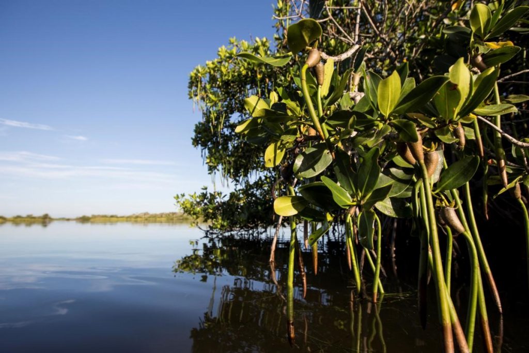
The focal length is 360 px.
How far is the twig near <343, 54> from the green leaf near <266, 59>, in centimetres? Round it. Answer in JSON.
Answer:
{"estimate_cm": 21}
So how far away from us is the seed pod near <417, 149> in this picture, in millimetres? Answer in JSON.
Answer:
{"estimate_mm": 393}
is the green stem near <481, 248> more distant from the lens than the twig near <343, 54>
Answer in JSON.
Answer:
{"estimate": false}
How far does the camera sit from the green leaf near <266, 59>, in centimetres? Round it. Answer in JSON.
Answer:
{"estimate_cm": 45}
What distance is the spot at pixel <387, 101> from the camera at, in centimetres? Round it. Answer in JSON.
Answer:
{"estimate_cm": 42}
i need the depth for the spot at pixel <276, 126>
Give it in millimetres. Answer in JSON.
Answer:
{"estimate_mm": 517}
